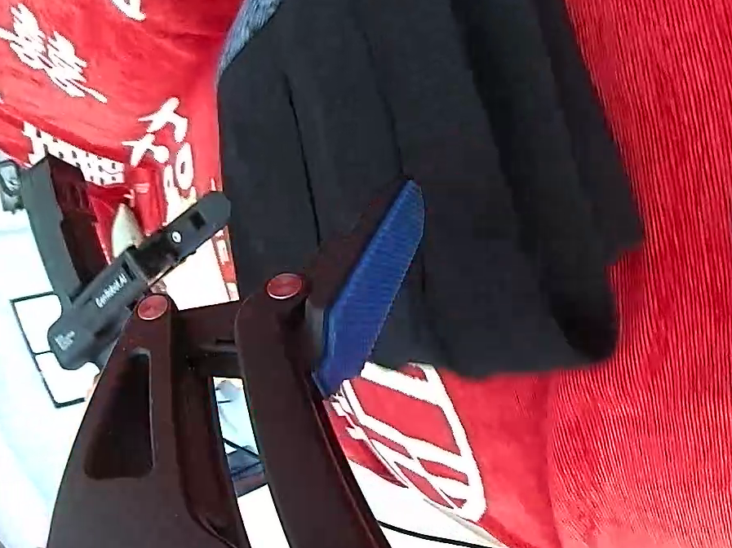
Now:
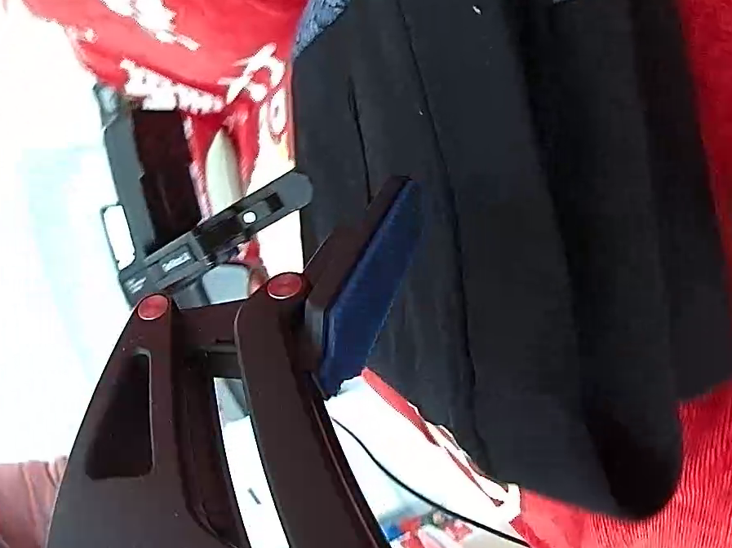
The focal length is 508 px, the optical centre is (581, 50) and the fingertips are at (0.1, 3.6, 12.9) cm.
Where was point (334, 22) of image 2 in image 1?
[268, 22]
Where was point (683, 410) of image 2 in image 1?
[612, 273]
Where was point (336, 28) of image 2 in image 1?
[269, 27]
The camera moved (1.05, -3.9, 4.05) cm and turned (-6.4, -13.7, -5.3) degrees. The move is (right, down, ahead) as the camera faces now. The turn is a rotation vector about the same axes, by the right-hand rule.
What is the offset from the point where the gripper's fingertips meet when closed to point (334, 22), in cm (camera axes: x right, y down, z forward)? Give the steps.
Match in image 1: (268, 22)
Lens distortion: too large to triangulate
Estimated depth ≈ 20.0 cm
Right of the camera ≈ -10.6 cm
Down from the camera ≈ -1.2 cm
Offset = (right, down, depth) − fingertips = (-10.6, -1.2, 20.0) − (0.1, 3.6, 12.9) = (-10.7, -4.8, 7.1) cm
Is that point where the fingertips would close? no
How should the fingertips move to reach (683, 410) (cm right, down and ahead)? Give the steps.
Match in image 1: (612, 273)
Lens distortion: too large to triangulate
Estimated depth ≈ 12.8 cm
Right of the camera ≈ 3.2 cm
Down from the camera ≈ 11.4 cm
Offset = (right, down, depth) − fingertips = (3.2, 11.4, 12.8) − (0.1, 3.6, 12.9) = (3.1, 7.8, -0.1) cm
Is that point where the fingertips would close? no
